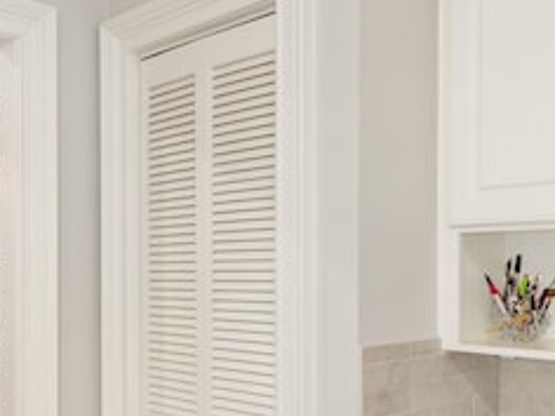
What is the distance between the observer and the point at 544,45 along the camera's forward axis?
5.76 feet

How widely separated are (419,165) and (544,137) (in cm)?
29

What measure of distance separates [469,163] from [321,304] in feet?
1.75

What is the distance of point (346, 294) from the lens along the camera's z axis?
166 centimetres

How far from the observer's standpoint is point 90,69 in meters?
2.32

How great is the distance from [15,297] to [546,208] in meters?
1.50

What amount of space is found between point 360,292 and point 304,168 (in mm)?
333

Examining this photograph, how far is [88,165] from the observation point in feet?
7.48

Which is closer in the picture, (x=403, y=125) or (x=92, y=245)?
(x=403, y=125)

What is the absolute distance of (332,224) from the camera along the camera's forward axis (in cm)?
171

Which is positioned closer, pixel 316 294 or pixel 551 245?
pixel 316 294

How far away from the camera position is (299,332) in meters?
1.72

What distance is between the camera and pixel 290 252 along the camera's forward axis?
1760 millimetres

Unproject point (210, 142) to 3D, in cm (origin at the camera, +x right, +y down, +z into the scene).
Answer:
(-20, -18, 206)

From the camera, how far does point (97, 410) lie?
2233 millimetres

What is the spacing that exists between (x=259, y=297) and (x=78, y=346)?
0.69 meters

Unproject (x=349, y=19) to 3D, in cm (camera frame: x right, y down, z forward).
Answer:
(16, -43, 172)

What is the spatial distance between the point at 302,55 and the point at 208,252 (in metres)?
0.62

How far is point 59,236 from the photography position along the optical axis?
2179 mm

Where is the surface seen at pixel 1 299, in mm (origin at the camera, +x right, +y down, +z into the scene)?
(-864, 289, 2156)
